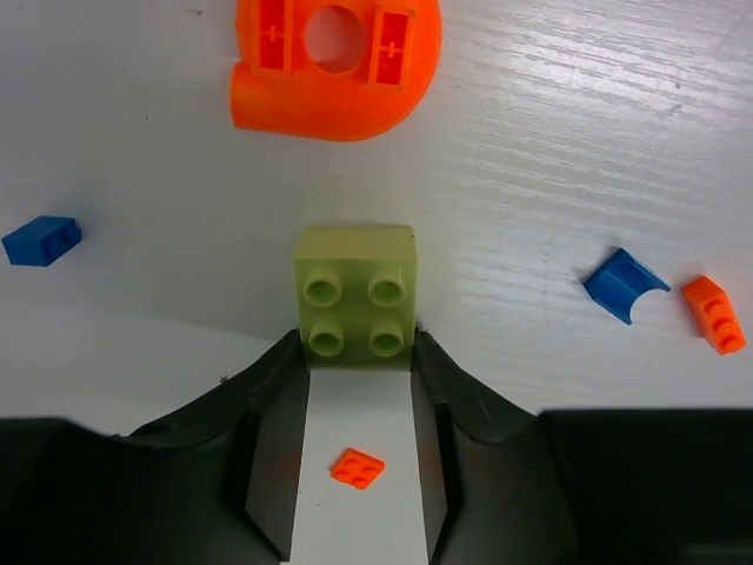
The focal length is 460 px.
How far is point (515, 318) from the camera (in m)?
0.15
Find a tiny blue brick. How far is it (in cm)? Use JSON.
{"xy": [40, 241], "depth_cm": 11.8}
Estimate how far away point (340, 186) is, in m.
0.12
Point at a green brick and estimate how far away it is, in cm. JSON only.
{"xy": [354, 271], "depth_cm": 11.6}
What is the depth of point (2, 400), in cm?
16.7
